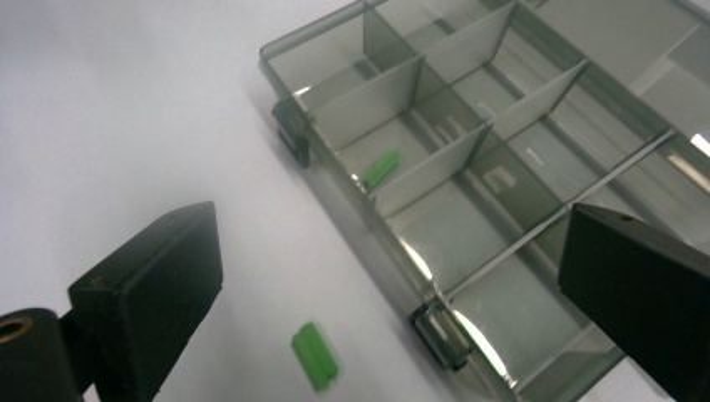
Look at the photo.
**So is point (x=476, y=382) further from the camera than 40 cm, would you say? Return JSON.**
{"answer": false}

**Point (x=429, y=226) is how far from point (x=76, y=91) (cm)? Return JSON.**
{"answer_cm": 23.2}

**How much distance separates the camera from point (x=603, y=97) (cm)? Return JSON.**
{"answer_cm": 17.6}

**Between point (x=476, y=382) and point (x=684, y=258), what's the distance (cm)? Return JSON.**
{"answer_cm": 11.9}

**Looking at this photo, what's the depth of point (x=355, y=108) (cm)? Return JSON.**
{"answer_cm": 17.9}

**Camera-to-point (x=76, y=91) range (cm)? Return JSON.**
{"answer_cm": 22.7}

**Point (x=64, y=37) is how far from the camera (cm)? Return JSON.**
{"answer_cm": 24.4}

